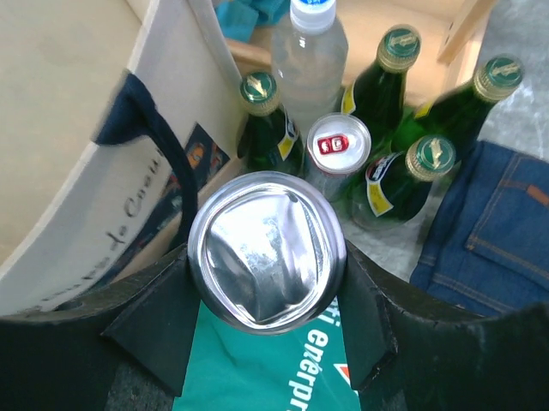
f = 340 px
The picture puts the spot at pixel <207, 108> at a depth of 26 cm.
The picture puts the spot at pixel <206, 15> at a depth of 19 cm.
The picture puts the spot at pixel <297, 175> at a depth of 34 cm.
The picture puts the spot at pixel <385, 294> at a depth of 8 cm.
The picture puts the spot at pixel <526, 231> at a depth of 36 cm.
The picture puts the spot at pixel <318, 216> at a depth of 11 cm.
